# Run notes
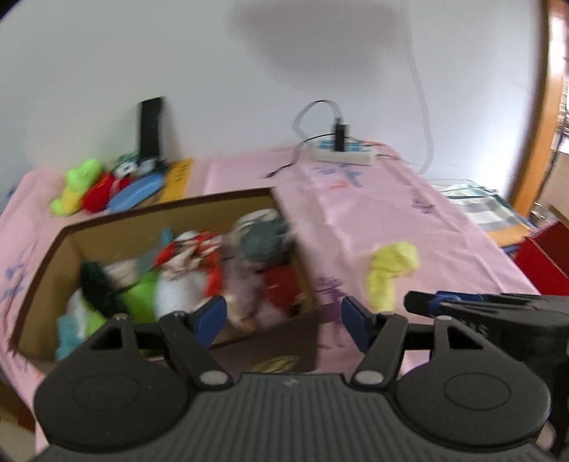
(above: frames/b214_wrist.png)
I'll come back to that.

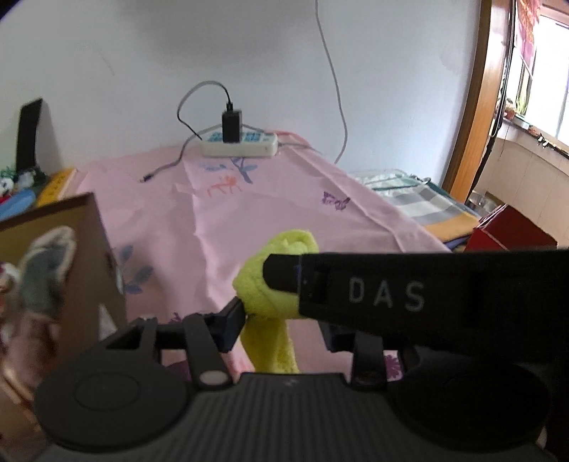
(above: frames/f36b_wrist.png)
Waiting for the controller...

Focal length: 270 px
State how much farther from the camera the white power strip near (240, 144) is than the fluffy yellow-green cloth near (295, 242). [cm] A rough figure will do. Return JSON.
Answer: {"answer_cm": 38}
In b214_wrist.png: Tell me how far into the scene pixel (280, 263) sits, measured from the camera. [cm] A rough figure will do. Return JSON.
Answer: {"answer_cm": 26}
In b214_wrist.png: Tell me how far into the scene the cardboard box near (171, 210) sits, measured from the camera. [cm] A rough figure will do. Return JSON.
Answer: {"answer_cm": 32}
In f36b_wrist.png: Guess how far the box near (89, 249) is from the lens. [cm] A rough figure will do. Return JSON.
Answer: {"answer_cm": 15}
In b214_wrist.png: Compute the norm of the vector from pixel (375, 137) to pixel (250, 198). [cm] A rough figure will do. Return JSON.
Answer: {"answer_cm": 60}
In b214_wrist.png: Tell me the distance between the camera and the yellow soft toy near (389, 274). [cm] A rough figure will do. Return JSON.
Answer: {"answer_cm": 33}
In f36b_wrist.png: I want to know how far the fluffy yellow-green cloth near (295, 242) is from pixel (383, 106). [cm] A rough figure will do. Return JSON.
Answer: {"answer_cm": 84}
